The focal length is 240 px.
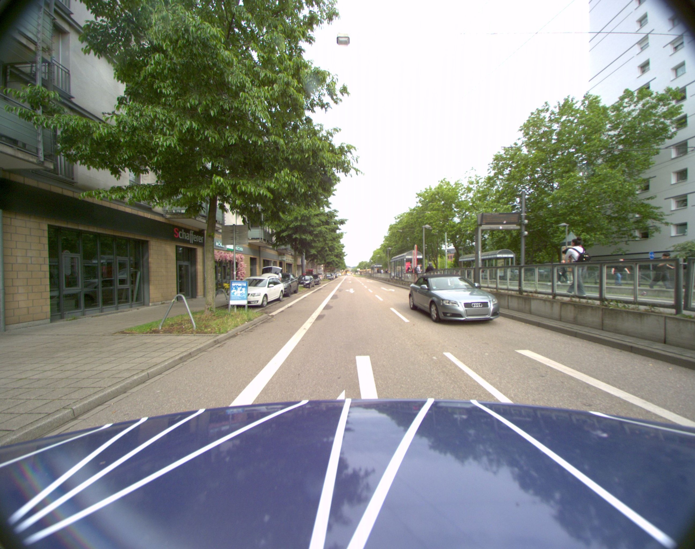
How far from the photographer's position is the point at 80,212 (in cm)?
794

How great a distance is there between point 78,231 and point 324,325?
8.76 meters

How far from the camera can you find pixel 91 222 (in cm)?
832

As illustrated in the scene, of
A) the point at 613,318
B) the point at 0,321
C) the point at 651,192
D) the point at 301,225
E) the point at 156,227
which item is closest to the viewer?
the point at 613,318

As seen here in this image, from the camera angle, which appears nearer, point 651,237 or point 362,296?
point 362,296

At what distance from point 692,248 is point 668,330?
90.1ft

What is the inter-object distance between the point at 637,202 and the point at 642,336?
3598cm

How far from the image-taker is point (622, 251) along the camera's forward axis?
30.8 m

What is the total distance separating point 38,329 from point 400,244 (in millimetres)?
65648

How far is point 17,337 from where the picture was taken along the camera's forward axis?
6226 millimetres

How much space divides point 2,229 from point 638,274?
14.5 meters

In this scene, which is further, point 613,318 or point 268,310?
point 268,310

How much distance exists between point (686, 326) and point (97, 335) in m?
12.4

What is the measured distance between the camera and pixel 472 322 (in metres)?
7.47

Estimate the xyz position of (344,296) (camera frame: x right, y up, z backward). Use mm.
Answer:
(-295, -1362, -17650)

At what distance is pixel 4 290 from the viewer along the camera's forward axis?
6.36 m

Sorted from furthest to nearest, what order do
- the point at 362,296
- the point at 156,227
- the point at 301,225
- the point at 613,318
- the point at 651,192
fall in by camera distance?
the point at 651,192 > the point at 301,225 > the point at 362,296 > the point at 156,227 > the point at 613,318

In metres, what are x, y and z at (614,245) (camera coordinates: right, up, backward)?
(34.36, 4.14, -31.52)

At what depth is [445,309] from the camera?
7.00 metres

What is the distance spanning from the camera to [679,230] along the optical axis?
84.5 feet

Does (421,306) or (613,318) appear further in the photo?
(421,306)

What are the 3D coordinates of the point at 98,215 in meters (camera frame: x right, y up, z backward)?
(-8.84, 2.19, -8.62)

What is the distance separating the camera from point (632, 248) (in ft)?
97.5
